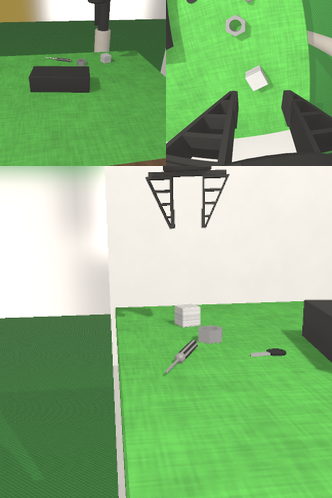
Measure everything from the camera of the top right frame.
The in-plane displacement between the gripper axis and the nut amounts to 4.2 centimeters to the left and 5.6 centimeters up.
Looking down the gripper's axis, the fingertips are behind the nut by 13.2 centimeters.
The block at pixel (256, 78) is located 12.5 centimeters from the end effector's fingertips.
